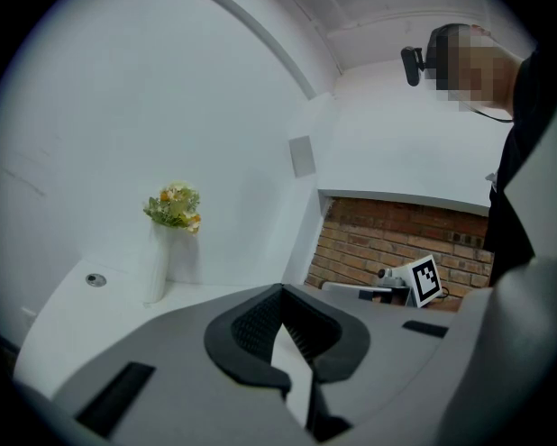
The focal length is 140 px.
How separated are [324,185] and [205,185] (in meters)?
0.61

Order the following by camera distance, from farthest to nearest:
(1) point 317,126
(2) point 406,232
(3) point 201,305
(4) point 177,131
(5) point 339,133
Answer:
(5) point 339,133 > (1) point 317,126 > (2) point 406,232 > (4) point 177,131 > (3) point 201,305

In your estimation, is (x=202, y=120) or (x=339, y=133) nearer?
(x=202, y=120)

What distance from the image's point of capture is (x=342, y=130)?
77.4cm

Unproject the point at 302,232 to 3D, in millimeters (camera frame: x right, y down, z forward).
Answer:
(127, 48, 716)

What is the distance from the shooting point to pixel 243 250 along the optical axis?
2.140 feet

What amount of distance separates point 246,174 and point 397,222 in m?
0.78

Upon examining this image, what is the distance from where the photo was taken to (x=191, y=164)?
0.43 meters

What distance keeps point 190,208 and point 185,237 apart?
177mm

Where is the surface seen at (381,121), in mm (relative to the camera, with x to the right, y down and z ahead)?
(635, -631, 593)

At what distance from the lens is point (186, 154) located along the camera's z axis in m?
0.41

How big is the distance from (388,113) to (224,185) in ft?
3.51

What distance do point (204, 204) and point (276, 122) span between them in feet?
1.92

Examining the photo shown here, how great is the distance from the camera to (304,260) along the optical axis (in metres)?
0.77

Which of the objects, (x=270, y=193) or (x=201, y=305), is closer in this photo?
(x=201, y=305)

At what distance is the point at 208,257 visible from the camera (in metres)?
0.53

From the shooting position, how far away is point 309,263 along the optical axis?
0.79 meters

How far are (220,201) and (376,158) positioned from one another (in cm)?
79.3

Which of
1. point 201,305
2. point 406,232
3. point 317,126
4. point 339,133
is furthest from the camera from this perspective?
point 339,133

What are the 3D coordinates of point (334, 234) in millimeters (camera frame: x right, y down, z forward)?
(329, 69, 758)

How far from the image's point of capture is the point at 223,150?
1.641 ft

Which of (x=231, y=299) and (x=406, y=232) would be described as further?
(x=406, y=232)

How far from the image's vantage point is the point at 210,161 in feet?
1.56
